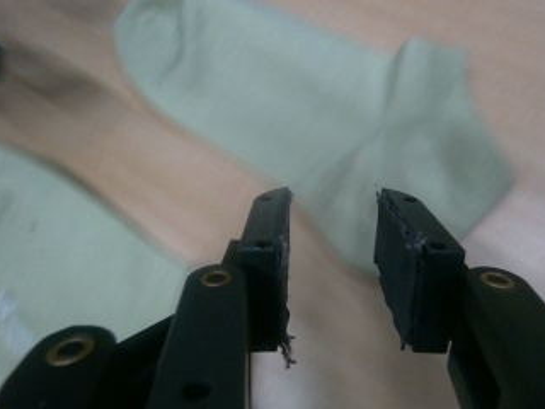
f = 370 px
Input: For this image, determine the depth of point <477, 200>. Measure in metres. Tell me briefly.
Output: From where the picture was taken, point <477, 200> is about 0.138 m away.
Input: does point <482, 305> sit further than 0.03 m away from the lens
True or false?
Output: True
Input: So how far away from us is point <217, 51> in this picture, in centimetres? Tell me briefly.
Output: Looking through the camera, point <217, 51> is about 18.4 cm away.
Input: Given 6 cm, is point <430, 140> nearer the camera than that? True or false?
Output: False
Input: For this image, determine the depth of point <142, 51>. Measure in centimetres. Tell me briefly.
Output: The estimated depth of point <142, 51> from the camera is 19.3 cm.
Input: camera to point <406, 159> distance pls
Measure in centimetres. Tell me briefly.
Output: Looking through the camera, point <406, 159> is about 14.8 cm away.
